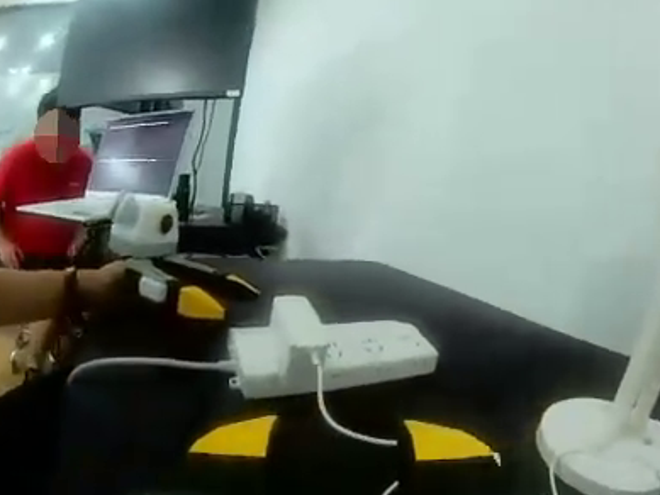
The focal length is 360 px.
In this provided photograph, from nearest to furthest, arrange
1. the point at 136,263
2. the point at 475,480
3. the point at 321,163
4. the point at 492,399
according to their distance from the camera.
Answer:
the point at 475,480
the point at 492,399
the point at 136,263
the point at 321,163

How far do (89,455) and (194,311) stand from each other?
17.5cm

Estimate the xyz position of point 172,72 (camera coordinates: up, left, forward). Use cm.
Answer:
(41.3, 37.0, 71.2)

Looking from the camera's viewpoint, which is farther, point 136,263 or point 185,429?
point 136,263

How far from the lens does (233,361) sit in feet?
1.038

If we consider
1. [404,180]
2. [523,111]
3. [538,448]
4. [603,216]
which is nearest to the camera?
[538,448]

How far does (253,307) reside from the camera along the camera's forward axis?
50.7 centimetres

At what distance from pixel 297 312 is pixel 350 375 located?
83 mm

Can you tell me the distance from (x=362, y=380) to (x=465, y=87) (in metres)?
0.713

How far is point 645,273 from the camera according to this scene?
39.6 centimetres

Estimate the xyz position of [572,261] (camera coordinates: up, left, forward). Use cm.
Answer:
(-2.2, -42.0, 52.1)

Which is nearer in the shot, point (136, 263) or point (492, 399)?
point (492, 399)

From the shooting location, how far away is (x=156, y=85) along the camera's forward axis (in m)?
0.721

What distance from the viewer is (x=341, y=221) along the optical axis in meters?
1.211

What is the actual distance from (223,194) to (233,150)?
1.149 ft

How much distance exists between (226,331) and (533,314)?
535mm

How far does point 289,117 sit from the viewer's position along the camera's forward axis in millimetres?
1660

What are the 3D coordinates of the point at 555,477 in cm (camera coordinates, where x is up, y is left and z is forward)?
(-16.4, -16.2, 18.0)

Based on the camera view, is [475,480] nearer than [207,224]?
Yes

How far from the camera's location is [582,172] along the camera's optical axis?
50.0 centimetres

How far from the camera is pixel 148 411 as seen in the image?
0.764 ft

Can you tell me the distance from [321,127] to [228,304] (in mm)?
1030

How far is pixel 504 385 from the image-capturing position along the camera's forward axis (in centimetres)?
32.8
